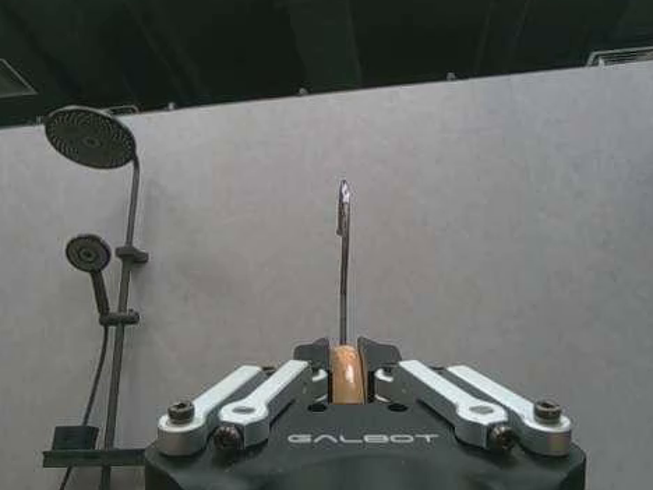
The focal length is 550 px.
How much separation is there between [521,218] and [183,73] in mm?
3497

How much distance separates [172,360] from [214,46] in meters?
3.207

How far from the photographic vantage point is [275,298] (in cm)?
151.4

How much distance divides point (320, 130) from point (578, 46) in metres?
3.406

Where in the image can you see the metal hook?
(343, 257)

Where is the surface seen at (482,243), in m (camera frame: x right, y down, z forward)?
(0.423, -0.005, 1.496)

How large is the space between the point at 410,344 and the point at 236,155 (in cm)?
77.1

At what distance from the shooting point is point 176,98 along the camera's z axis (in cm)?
452.1

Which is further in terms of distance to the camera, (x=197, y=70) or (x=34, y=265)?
(x=197, y=70)

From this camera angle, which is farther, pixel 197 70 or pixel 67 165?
pixel 197 70

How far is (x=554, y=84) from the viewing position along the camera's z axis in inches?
64.34

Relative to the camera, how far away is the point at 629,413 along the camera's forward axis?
4.312 feet

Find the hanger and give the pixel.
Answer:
(349, 380)

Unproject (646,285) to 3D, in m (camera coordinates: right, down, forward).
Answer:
(0.821, 0.103, 1.408)

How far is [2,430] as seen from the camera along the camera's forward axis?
1477 mm

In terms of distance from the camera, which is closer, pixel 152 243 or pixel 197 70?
pixel 152 243

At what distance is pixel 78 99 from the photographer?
4.153 m

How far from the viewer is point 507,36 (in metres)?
4.071

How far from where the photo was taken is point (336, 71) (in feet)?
12.530
